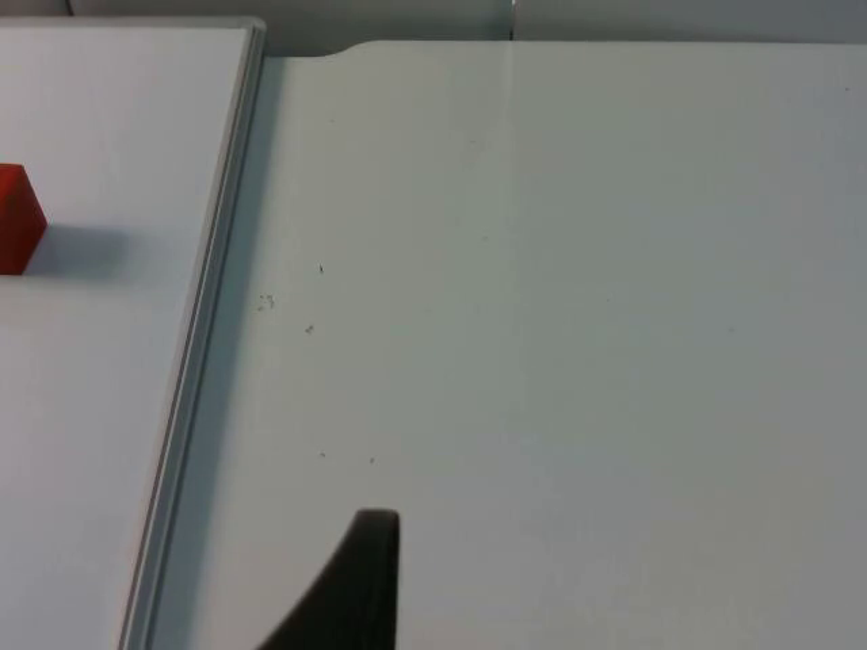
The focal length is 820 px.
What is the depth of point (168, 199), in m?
0.569
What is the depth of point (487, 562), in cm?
40.5
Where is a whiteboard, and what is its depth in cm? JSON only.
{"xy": [118, 114], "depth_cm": 63.2}
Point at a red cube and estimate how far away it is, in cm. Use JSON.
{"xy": [22, 220], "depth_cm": 51.0}
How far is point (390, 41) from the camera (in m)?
0.721
